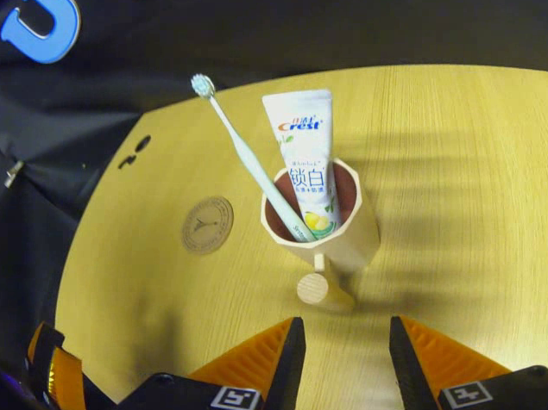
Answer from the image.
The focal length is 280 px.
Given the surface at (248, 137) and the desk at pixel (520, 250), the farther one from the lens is the surface at (248, 137).
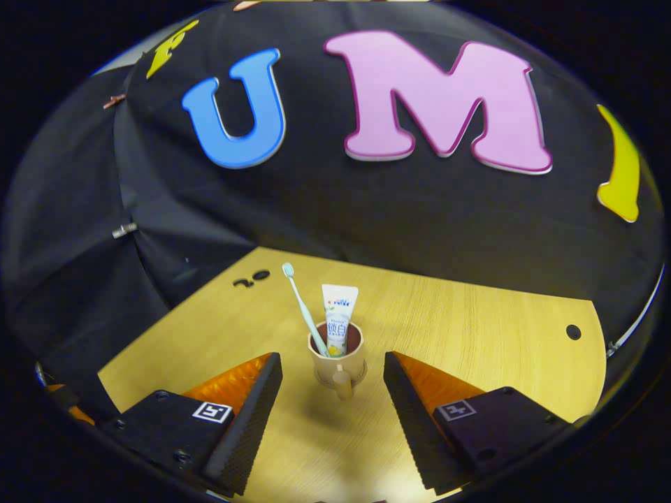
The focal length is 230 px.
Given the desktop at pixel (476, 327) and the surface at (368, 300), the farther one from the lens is the surface at (368, 300).
